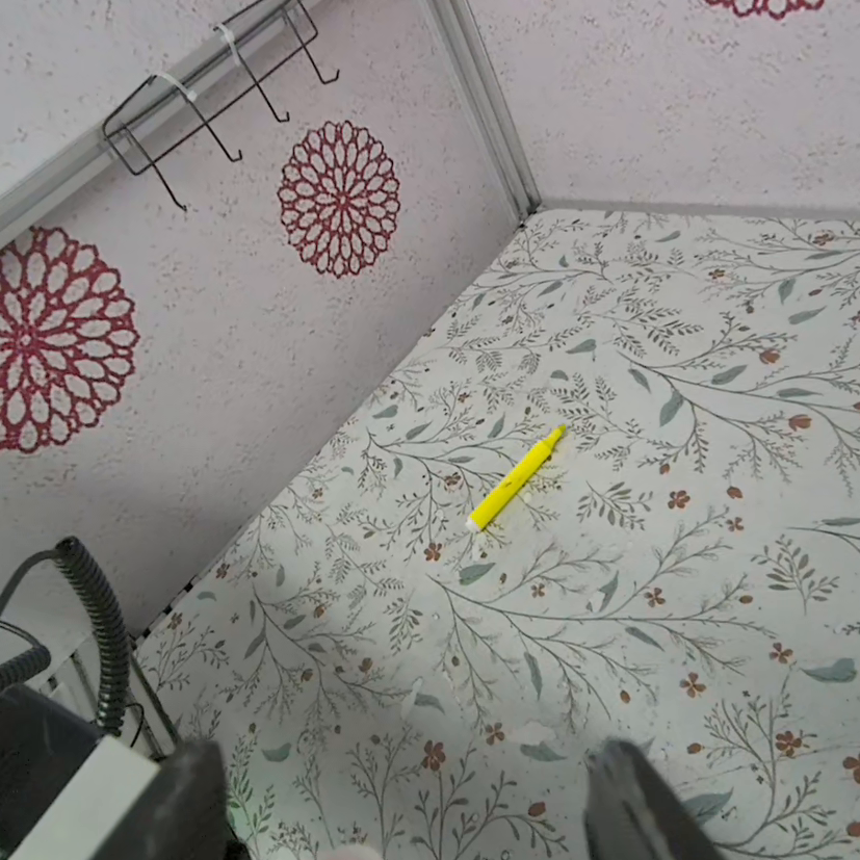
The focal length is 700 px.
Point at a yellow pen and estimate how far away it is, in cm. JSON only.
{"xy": [519, 478], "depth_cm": 60.7}
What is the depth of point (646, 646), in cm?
46.3
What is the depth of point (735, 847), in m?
0.368
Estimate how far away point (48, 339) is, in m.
0.673
